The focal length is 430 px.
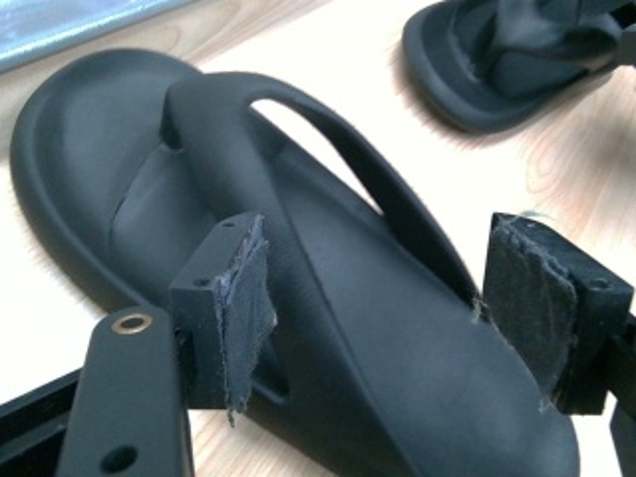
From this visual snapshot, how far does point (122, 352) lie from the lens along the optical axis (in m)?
0.065

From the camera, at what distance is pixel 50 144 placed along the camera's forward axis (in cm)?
17.8

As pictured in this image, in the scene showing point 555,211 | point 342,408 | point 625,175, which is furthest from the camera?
point 625,175

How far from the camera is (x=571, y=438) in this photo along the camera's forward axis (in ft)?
0.604

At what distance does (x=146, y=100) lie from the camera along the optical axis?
0.202 m

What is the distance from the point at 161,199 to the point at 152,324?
12.3 cm

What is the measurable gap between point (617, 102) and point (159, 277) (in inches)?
16.90

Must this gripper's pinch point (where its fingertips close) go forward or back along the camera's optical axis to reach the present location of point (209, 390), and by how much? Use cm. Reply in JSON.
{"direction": "back", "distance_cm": 3.4}

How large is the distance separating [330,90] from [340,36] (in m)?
0.055

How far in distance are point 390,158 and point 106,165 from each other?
15.4cm

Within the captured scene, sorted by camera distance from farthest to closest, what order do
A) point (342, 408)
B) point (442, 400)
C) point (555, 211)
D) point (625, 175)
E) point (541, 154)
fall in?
point (625, 175) → point (541, 154) → point (555, 211) → point (442, 400) → point (342, 408)

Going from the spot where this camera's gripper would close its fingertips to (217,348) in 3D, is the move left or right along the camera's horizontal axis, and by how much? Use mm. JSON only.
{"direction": "left", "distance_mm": 31}

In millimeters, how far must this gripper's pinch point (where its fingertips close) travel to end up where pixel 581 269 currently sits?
49

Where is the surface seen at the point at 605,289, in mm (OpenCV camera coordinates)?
(48, 8, 70)

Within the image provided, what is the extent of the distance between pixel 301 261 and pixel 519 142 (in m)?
0.240

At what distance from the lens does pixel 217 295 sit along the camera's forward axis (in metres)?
0.074

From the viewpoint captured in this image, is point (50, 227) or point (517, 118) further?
point (517, 118)

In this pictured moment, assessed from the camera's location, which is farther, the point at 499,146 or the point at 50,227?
the point at 499,146

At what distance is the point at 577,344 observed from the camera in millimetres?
73

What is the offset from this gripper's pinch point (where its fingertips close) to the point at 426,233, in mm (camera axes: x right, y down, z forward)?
(33, -4, 74)

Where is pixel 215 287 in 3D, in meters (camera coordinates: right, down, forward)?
(-0.017, 0.008, 0.074)

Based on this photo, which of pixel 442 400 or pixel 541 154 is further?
pixel 541 154

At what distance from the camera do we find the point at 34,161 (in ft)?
0.562

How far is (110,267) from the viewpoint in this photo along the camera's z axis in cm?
16.0

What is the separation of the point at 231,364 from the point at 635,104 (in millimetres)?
477

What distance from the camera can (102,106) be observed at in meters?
0.193

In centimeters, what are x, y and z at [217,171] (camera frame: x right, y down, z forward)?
(-3.5, -2.3, 15.0)
